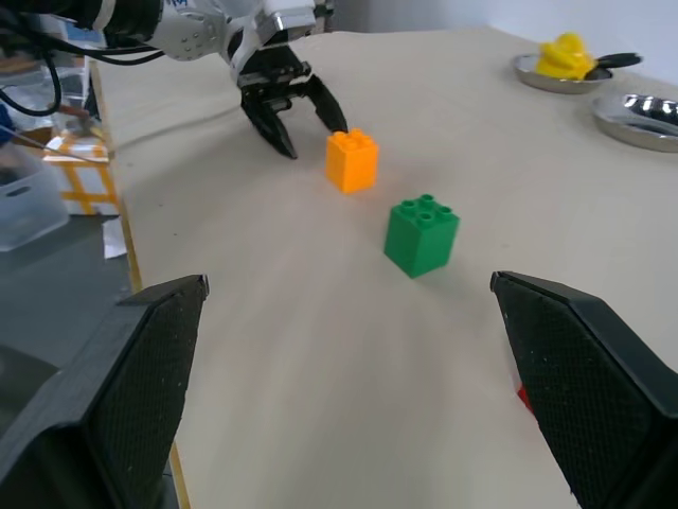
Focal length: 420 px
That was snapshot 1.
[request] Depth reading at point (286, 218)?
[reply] Looks like 0.316 m.
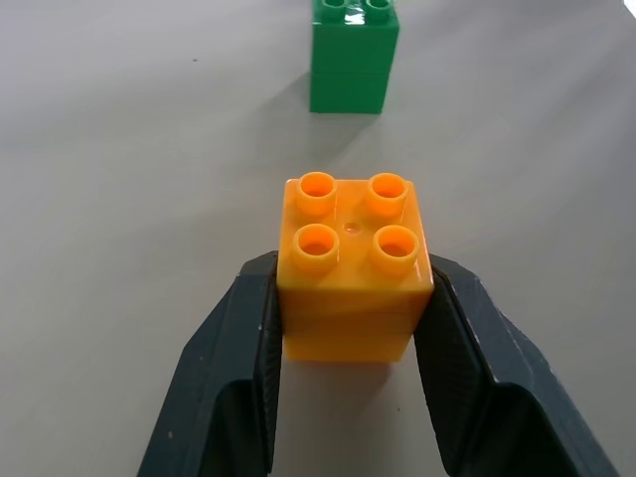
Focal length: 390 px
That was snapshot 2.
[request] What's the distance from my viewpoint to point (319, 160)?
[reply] 0.161 m or so.
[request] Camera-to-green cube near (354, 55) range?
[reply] 0.156 m, roughly.
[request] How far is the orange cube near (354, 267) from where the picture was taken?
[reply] Its depth is about 0.080 m.
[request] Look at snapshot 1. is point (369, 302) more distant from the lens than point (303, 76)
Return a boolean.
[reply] false
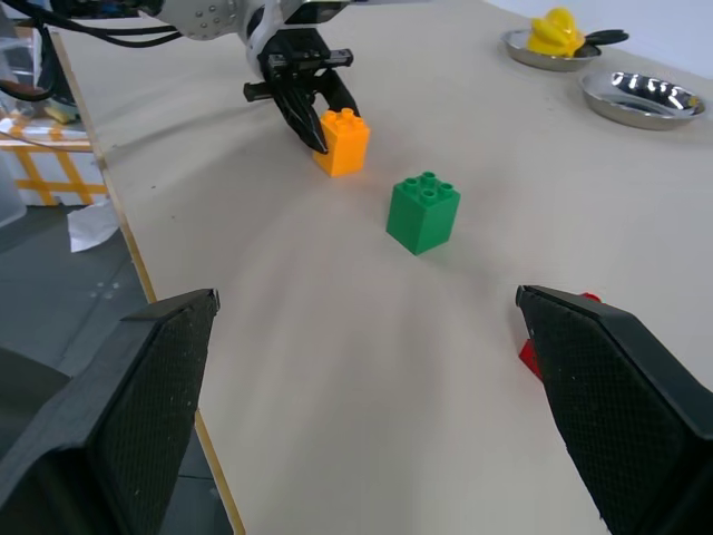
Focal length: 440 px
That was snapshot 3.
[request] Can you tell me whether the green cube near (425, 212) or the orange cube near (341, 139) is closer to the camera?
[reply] I'd say the green cube.
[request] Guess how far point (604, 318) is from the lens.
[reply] 0.075 m from the camera.
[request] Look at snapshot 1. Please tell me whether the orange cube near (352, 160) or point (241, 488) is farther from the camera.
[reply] the orange cube near (352, 160)
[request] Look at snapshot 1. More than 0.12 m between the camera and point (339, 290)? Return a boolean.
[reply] true
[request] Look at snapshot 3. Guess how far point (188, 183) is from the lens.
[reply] Point (188, 183) sits about 0.332 m away.
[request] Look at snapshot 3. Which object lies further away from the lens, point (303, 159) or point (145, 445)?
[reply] Point (303, 159), by depth.
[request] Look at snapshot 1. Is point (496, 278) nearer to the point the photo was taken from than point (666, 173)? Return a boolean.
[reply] true
